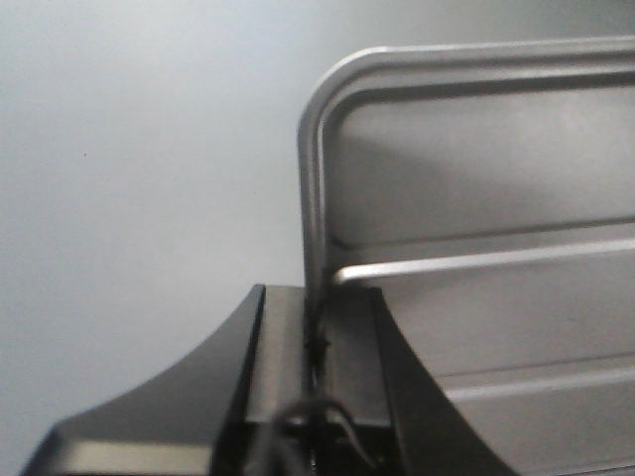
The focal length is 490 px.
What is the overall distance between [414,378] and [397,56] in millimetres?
67

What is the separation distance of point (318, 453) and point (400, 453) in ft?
0.072

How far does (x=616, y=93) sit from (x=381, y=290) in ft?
0.260

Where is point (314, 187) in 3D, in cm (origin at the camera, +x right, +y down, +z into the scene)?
(0.2, -0.6, 11.2)

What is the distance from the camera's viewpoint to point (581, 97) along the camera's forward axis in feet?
0.415

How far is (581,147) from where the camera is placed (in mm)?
130

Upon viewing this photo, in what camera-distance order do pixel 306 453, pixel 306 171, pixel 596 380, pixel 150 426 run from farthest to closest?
1. pixel 596 380
2. pixel 306 171
3. pixel 306 453
4. pixel 150 426

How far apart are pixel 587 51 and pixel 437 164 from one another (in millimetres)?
43

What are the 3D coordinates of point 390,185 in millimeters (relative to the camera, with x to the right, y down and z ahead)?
(21, -7, 123)

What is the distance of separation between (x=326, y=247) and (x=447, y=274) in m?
0.035

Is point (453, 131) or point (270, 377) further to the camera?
point (453, 131)

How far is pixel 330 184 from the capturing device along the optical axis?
118mm

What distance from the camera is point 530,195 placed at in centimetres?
13.1

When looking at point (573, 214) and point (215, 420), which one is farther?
point (573, 214)

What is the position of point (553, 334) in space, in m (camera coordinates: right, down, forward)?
(0.073, 0.035, 0.146)

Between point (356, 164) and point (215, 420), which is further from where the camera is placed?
point (356, 164)

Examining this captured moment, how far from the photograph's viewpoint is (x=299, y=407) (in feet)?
0.265

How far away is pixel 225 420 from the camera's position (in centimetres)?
6.5

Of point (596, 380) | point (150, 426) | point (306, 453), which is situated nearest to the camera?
point (150, 426)

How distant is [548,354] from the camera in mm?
149

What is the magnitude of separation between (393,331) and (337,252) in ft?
0.095

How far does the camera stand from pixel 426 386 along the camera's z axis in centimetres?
8.2

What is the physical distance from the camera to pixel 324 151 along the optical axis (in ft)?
0.379
